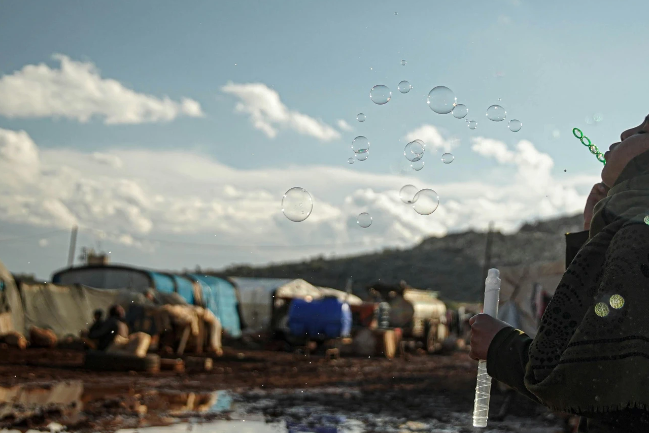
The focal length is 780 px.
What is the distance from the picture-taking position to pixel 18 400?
9.90m

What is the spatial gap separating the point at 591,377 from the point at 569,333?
0.46ft

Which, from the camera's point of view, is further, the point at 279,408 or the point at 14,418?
the point at 279,408

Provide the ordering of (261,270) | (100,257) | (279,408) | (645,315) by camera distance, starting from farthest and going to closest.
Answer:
(261,270)
(100,257)
(279,408)
(645,315)

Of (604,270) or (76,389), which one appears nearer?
(604,270)

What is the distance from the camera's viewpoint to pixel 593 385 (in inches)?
63.8

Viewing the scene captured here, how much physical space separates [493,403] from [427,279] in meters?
64.5

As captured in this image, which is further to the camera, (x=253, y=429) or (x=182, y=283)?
(x=182, y=283)

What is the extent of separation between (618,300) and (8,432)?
6991mm

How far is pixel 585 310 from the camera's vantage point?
5.76 ft

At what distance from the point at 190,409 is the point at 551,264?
25.2 feet

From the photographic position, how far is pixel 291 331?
25.2 meters

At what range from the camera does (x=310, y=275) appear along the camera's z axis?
7050cm

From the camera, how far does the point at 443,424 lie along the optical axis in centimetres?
957

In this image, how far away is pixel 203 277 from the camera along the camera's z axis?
106 ft

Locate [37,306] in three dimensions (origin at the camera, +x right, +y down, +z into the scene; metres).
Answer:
(-8.05, 2.55, 22.57)

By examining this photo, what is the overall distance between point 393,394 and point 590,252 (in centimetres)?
1149

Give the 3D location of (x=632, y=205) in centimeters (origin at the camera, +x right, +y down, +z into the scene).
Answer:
(74, -3, 185)

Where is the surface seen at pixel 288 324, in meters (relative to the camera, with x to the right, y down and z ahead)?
(-1.16, 3.53, 25.51)

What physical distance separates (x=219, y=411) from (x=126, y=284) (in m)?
19.8

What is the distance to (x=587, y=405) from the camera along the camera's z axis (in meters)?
1.62

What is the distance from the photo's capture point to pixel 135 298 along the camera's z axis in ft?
75.6

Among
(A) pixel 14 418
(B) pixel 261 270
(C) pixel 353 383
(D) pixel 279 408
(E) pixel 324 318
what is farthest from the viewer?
(B) pixel 261 270
